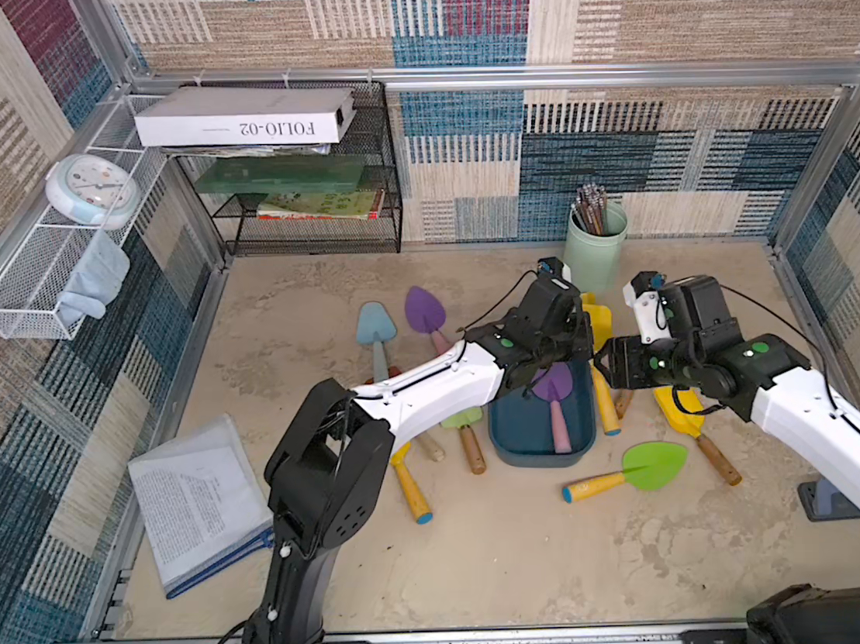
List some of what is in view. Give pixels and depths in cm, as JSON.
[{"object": "black wire shelf rack", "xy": [343, 201], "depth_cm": 103.3}, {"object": "open white book", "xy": [220, 519], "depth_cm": 87.5}, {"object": "green book on shelf", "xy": [226, 175], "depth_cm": 100.3}, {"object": "white folio box", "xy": [305, 115], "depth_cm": 79.9}, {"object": "colourful book on shelf", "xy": [355, 204], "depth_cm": 102.6}, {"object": "colored pencils bundle", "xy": [590, 204], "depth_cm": 105.2}]
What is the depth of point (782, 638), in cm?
64.5
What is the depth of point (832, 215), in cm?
110.2
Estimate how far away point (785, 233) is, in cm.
122.8
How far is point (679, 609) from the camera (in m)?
0.799
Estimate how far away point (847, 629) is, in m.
0.552
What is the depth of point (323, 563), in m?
0.580
